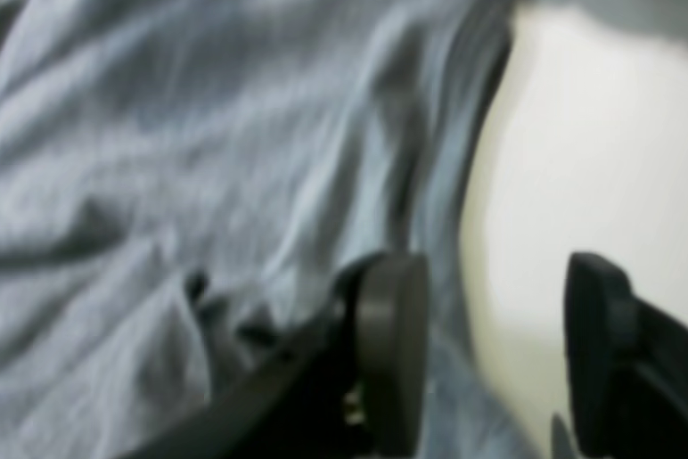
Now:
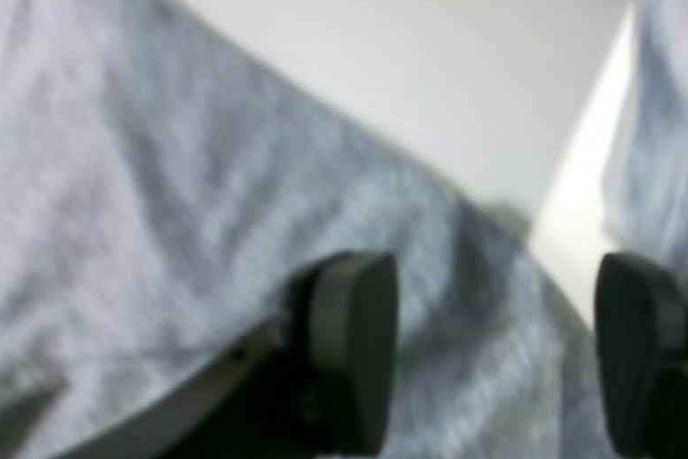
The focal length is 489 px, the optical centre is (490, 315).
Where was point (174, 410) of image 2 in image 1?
on the gripper
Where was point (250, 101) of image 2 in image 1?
out of view
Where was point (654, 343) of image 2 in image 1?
on the gripper
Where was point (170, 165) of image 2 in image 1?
out of view
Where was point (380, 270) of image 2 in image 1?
on the gripper
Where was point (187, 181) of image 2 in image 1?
out of view
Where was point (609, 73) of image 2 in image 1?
out of view
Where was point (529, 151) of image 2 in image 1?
out of view
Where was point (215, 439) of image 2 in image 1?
on the gripper
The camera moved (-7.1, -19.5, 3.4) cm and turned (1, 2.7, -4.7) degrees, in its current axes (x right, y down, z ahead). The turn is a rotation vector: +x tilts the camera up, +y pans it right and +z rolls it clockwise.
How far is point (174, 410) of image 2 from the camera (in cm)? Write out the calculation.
Same point in image 1: it moves with the camera, so can't triangulate
Estimated depth ≈ 6.5 cm
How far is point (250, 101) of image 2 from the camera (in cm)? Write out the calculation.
Same point in image 1: out of view, so can't triangulate
Estimated depth ≈ 17.8 cm
